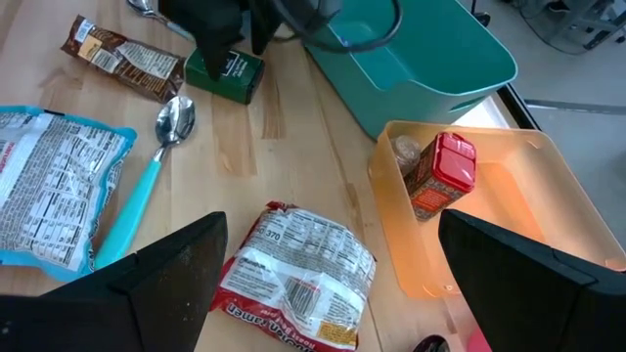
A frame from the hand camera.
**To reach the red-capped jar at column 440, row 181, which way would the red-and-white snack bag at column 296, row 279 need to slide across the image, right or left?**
right

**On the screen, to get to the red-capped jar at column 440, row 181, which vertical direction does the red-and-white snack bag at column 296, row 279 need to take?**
up

